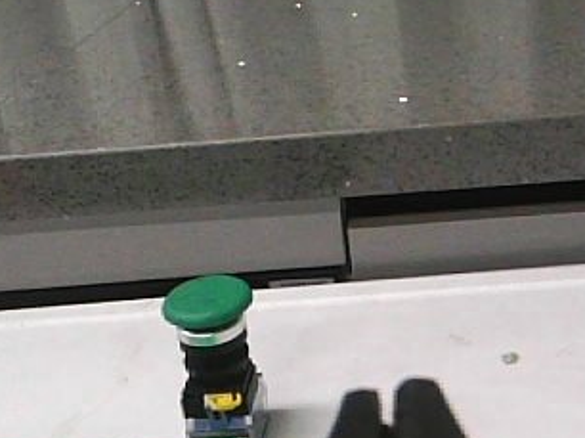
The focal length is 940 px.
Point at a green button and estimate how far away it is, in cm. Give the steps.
Position in the image: (207, 305)
Endpoints: (163, 304), (249, 304)
Apparent size = 249 - 163 = 86 px
Real size ≈ 3.6 cm
Depth = focal length · real size / apparent size = 940 · 3.6 / 86 = 39.3 cm
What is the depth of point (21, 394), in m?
0.48
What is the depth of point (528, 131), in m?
0.51
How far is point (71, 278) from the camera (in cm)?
56.7
